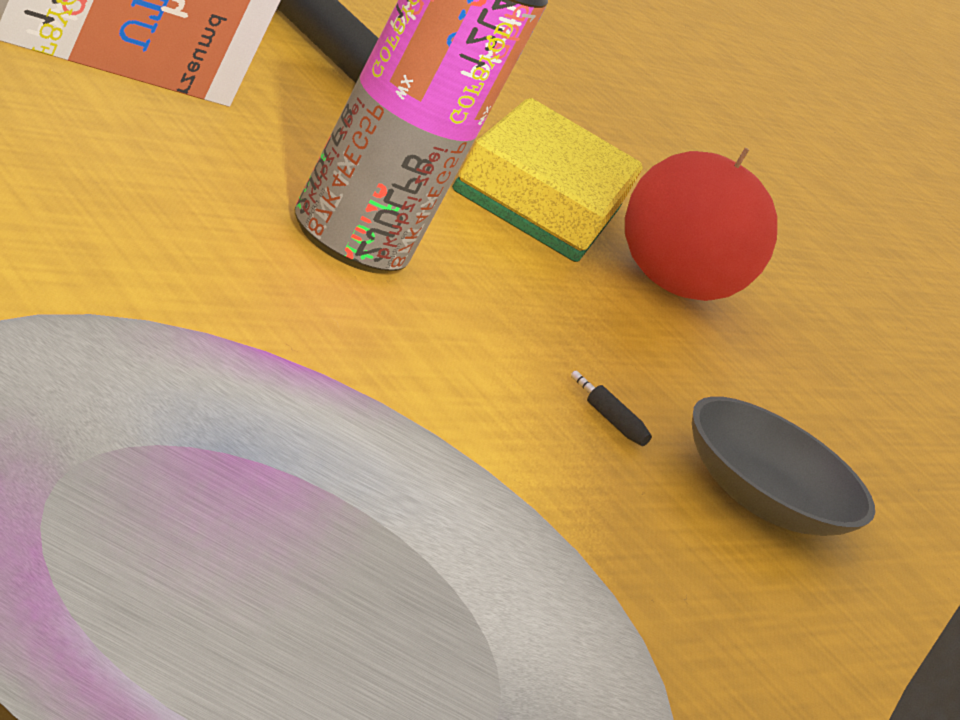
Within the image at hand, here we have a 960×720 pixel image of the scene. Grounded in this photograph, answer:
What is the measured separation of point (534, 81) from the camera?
46.50 inches

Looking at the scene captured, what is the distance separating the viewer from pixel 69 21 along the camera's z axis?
0.858 meters

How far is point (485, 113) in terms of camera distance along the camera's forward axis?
810mm

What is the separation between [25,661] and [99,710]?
2.2 cm

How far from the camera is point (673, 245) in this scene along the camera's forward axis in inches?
37.39

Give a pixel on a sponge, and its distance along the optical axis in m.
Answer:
(548, 178), 0.950 m

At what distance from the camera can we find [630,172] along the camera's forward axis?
1019 millimetres

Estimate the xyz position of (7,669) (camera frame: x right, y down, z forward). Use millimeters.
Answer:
(-114, 75, 489)

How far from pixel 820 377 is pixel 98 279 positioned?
407 millimetres

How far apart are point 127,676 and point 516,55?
1.170ft

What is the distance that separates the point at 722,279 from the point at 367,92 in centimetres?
23.1

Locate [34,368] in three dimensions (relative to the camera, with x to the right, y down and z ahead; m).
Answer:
(-0.136, 0.003, 0.617)

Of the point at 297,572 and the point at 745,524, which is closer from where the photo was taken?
the point at 297,572

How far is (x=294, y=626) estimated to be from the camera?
58.2cm

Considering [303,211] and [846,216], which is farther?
[846,216]

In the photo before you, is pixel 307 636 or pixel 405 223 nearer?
pixel 307 636

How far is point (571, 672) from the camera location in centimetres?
62.0

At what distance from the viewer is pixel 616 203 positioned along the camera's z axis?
985 mm
